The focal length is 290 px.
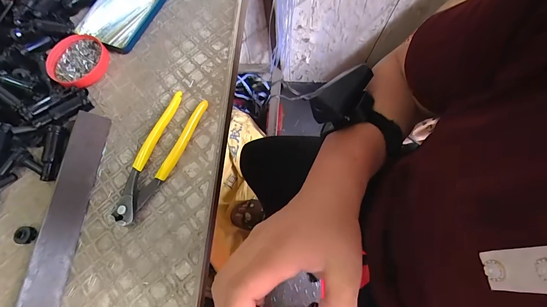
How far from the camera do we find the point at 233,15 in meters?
0.421

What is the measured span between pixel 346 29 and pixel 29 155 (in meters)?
0.930

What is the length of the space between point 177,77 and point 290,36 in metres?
0.767

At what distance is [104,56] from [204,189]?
250mm

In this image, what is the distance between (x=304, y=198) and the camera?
0.763 feet

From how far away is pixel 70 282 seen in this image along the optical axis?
30.4 cm

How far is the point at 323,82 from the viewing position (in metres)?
1.286

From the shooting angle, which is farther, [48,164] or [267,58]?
[267,58]

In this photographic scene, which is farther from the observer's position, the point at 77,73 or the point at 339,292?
the point at 77,73

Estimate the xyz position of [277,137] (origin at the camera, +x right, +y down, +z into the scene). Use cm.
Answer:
(0.7, -3.1, 57.3)

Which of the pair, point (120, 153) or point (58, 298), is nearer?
point (58, 298)

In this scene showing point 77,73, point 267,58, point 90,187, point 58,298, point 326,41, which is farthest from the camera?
point 267,58

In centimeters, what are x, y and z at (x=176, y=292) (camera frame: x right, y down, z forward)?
(-9.8, 13.9, 29.1)

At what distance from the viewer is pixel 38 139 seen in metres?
0.369

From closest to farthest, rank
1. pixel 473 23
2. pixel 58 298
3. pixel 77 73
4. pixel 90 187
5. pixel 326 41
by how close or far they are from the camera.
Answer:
pixel 473 23 < pixel 58 298 < pixel 90 187 < pixel 77 73 < pixel 326 41

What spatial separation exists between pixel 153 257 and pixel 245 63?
1060 mm

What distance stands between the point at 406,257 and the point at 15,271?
41.2cm

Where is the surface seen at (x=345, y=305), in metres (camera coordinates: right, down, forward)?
(0.042, 0.089, 0.170)

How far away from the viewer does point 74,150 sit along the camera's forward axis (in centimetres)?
33.8

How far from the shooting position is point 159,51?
1.348 feet

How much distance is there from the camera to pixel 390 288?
316mm

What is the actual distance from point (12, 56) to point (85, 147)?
17.4cm

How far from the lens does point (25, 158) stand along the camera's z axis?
353mm
